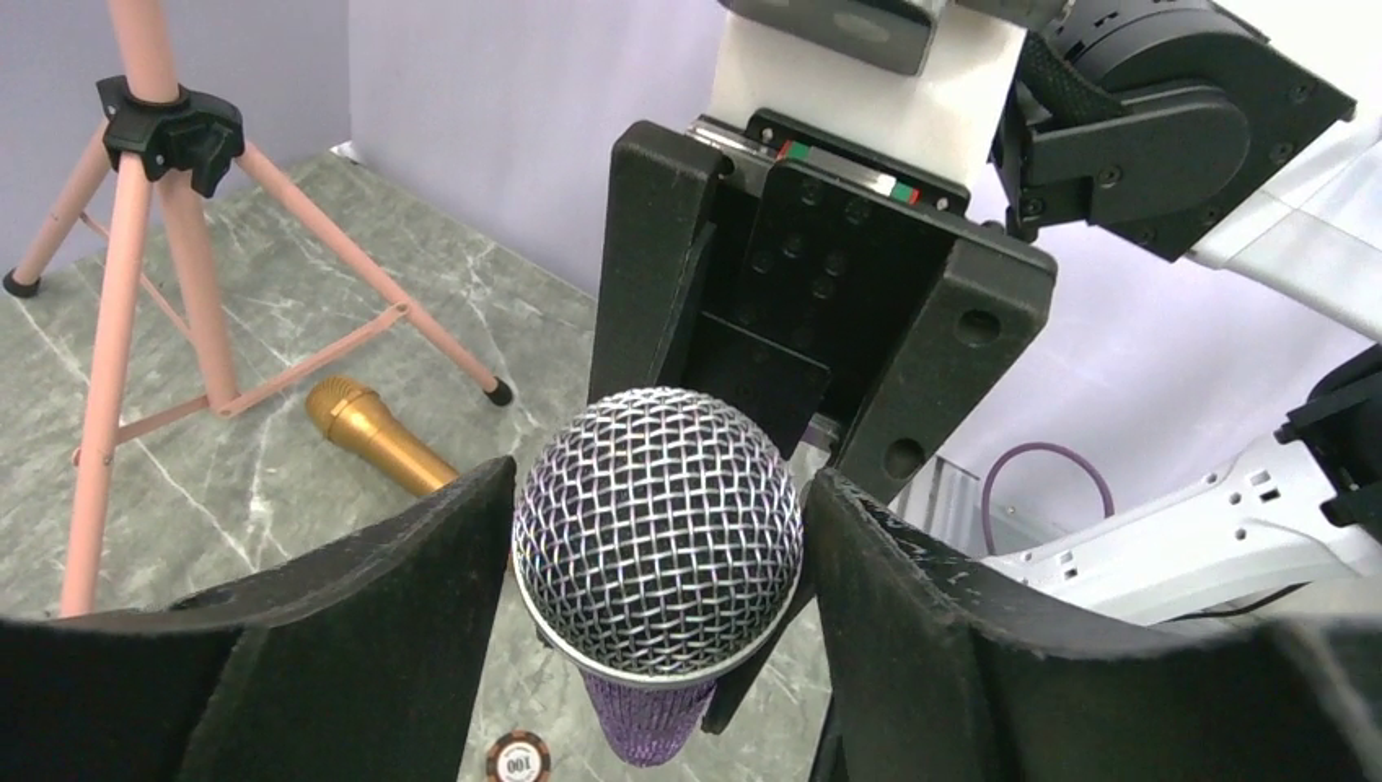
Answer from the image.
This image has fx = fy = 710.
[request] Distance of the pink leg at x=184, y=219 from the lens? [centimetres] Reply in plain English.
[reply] Along the camera's viewing axis, the pink leg at x=184, y=219 is 37.0cm out.
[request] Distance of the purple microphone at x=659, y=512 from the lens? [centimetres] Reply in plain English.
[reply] Along the camera's viewing axis, the purple microphone at x=659, y=512 is 10.9cm out.
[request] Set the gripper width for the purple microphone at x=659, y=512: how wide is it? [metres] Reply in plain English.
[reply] The width across the purple microphone at x=659, y=512 works out to 0.047m.
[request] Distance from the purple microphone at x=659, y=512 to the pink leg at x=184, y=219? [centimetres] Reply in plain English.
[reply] distance from the pink leg at x=184, y=219 to the purple microphone at x=659, y=512 is roughly 38.7cm
